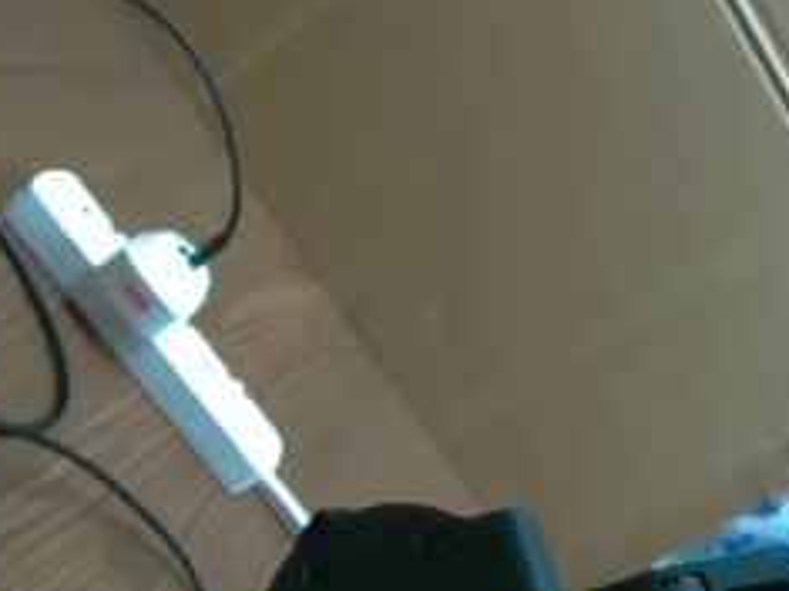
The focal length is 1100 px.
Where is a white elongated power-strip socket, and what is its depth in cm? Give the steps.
Position in the image: (129, 277)
Edge pixels: (48, 172), (281, 459)
Span in pixels = √((281 - 48)² + (459 - 172)²) = 370 px
Real span ≈ 20.5 cm
Depth = focal length · real span / span in pixels = 1100 · 20.5 / 370 = 60.9 cm
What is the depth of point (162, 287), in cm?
58.0
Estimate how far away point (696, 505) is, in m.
1.059
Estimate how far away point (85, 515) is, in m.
0.503
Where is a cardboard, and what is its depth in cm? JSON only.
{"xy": [569, 135], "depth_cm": 94.3}
